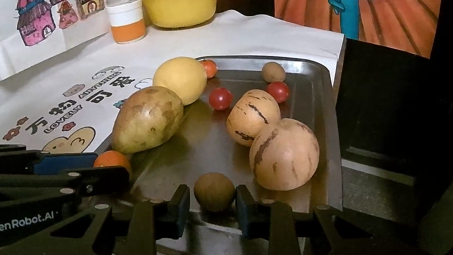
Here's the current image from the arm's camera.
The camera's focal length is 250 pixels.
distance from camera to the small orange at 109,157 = 180 millimetres
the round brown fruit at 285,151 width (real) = 49 millimetres
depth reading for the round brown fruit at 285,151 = 156 millimetres
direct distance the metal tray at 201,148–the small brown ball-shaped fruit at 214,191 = 85 millimetres
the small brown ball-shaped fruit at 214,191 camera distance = 142 millimetres
